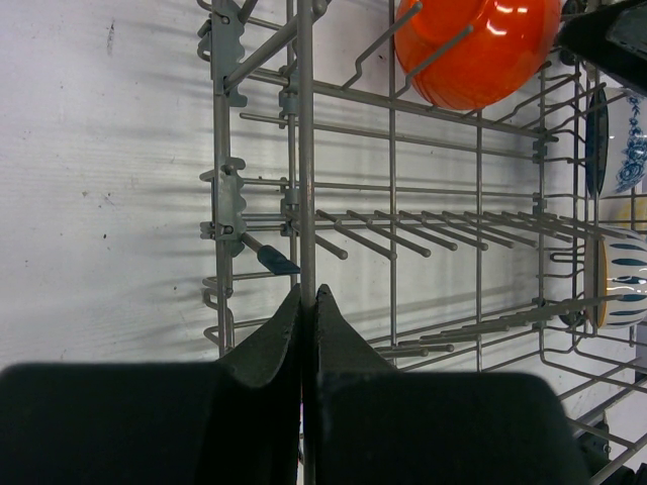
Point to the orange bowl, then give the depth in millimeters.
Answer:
[476, 45], 230 millimeters

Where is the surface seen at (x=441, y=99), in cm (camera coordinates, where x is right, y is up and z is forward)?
(7.7, 10.1, 27.0)

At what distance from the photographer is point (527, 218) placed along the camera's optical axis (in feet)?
1.329

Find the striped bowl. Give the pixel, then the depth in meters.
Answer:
(621, 278), 0.371 meters

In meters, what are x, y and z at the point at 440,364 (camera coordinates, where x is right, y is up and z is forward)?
(0.107, -0.116, 0.383)

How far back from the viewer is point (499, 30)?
224 millimetres

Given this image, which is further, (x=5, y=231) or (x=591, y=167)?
(x=591, y=167)

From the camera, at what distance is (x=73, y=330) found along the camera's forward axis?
0.725 feet

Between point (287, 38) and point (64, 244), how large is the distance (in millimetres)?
171

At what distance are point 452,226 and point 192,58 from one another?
0.816 feet

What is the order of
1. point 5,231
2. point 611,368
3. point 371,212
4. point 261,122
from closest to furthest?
point 5,231 < point 261,122 < point 371,212 < point 611,368

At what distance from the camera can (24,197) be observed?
0.206 m

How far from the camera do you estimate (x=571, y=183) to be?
0.488 meters

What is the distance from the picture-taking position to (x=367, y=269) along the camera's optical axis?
1.103 feet

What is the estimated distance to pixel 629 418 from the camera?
2.204 ft

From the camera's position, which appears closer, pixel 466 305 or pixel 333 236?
pixel 333 236

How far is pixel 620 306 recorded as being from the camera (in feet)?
1.228

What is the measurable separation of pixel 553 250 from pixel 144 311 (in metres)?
0.473

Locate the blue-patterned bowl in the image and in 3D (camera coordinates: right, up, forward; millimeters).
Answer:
[621, 141], at (271, 97, 362)

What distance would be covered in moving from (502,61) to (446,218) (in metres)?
0.128
